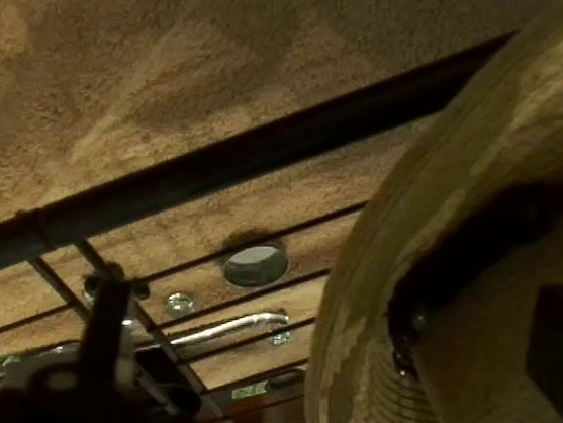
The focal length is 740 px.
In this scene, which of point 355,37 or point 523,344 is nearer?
point 523,344

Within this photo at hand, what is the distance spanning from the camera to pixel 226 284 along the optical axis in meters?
0.506

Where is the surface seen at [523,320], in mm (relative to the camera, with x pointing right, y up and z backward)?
(73, -33, -238)

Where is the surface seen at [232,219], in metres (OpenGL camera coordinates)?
(-0.031, -0.005, -0.457)

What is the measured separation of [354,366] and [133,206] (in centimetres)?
10.4

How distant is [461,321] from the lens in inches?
10.28

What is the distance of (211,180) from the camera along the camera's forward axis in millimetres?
222

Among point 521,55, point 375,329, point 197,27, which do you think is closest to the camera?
point 521,55

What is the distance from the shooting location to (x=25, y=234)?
0.224 m

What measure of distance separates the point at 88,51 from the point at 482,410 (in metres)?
0.228

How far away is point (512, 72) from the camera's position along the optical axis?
7.72 inches

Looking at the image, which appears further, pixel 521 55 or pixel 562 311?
pixel 521 55

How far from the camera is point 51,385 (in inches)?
4.29

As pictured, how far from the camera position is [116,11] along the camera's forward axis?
32.8 centimetres

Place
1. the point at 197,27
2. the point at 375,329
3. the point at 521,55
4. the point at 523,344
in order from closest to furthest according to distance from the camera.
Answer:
1. the point at 521,55
2. the point at 523,344
3. the point at 375,329
4. the point at 197,27

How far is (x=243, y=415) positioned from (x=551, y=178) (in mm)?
424

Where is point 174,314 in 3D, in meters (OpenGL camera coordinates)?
(-0.076, -0.073, -0.519)

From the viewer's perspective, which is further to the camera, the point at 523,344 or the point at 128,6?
the point at 128,6

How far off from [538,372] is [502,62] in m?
0.075

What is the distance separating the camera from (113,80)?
0.357 metres

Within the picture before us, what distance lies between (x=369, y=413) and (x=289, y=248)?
20.6 cm

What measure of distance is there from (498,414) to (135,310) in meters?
0.309

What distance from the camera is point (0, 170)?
0.383 metres
